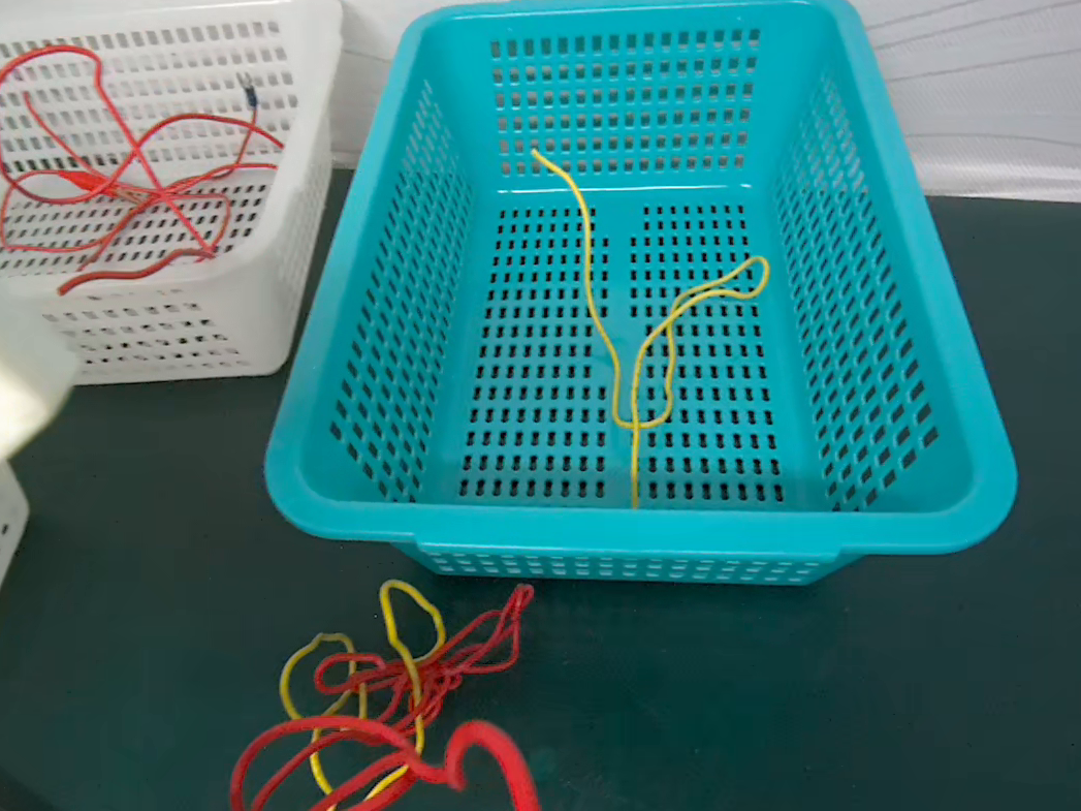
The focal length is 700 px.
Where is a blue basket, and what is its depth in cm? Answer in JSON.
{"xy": [707, 104], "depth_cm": 44.3}
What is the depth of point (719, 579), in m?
0.32
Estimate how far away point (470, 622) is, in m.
0.33
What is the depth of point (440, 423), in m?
0.38
